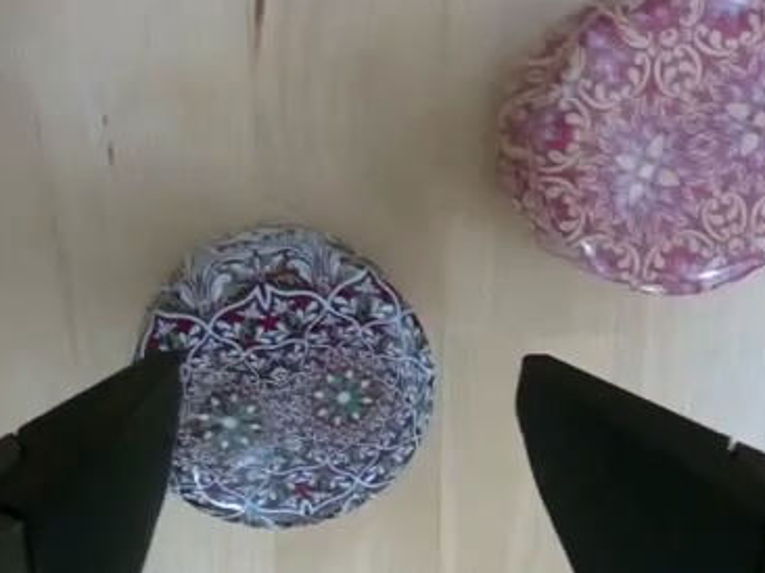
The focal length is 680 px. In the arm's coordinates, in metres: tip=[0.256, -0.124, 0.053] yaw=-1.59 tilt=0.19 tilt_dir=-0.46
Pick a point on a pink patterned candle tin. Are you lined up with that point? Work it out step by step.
Pink patterned candle tin: at (676, 111)
Where the gripper would land: (325, 338)
Offset right in the picture ≈ 0.070 m
Offset up in the picture ≈ 0.044 m
Picture right, in the arm's axes = (cos(yaw), sin(yaw)) = (cos(-1.59), sin(-1.59)) = (-0.019, -1.000)
Picture up, in the arm's axes = (-sin(yaw), cos(yaw)) = (1.000, -0.019)
Move = offset right · picture right + offset up · picture up = 0.070 · (-0.019, -1.000) + 0.044 · (1.000, -0.019) = (0.043, -0.071) m
Goal = tip + move = (0.256, -0.124) + (0.043, -0.071) = (0.299, -0.195) m
Length of the move = √(0.043² + (-0.071)²) = 0.083 m
Lined up (within 0.02 m)? 0.083 ≥ 0.02, so no
